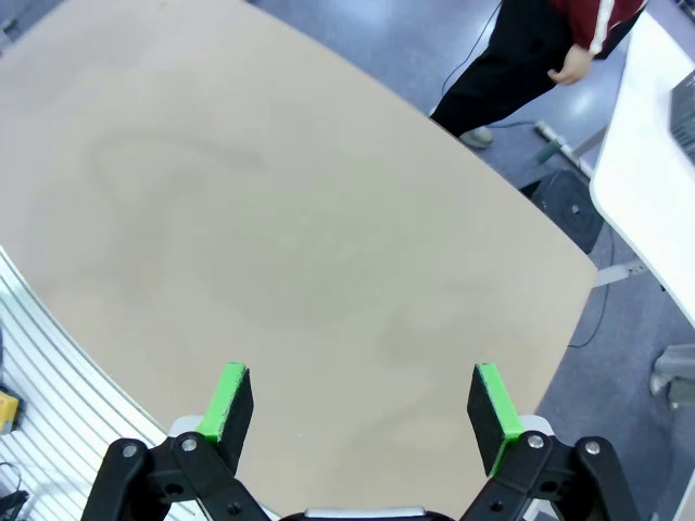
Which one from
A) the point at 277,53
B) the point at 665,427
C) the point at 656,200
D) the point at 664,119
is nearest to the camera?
the point at 277,53

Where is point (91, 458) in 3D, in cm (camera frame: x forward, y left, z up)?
(50.7, 43.4, -31.9)

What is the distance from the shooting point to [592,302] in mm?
1622

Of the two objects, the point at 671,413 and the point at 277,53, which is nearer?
the point at 277,53

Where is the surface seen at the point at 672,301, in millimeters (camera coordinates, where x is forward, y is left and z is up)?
(1745, -1893, -187)

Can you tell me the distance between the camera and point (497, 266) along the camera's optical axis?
0.563 meters

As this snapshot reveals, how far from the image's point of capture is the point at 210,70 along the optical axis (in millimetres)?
554

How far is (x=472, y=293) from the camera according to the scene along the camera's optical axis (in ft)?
1.788

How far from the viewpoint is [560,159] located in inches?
69.70

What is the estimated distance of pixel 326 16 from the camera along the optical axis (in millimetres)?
1736

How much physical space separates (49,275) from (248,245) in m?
0.298

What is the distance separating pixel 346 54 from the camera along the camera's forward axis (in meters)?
1.690

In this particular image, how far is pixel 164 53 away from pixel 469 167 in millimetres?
548

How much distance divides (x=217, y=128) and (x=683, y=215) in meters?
1.042

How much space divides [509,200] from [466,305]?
19.7 cm

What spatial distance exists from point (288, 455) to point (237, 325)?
176 millimetres

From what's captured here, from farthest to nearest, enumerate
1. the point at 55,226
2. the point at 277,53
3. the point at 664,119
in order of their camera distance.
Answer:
the point at 664,119 → the point at 277,53 → the point at 55,226

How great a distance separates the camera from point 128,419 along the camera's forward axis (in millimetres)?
540

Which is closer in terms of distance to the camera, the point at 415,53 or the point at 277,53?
the point at 277,53

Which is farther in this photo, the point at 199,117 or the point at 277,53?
the point at 277,53

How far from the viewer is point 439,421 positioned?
49.3 cm

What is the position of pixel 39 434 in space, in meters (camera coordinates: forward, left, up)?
(0.493, 0.547, -0.292)

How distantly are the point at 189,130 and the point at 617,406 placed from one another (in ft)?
6.684
